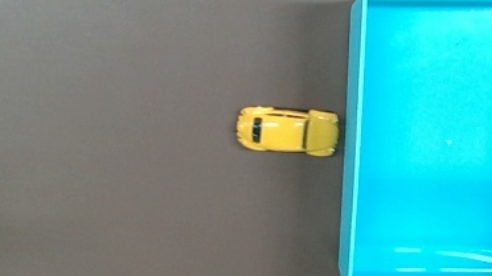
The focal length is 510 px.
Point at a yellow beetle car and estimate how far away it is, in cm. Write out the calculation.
Pixel: (266, 128)
Edge pixels: (237, 128), (337, 134)
Apparent size = √((337 − 237)² + (134 − 128)²) = 100 px
Physical size ≈ 10.5 cm
Distance from the camera = focal length × physical size / apparent size = 510 × 10.5 / 100 = 53.5 cm
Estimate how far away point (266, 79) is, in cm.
54.6
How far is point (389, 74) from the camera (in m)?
0.54
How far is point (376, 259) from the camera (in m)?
0.58
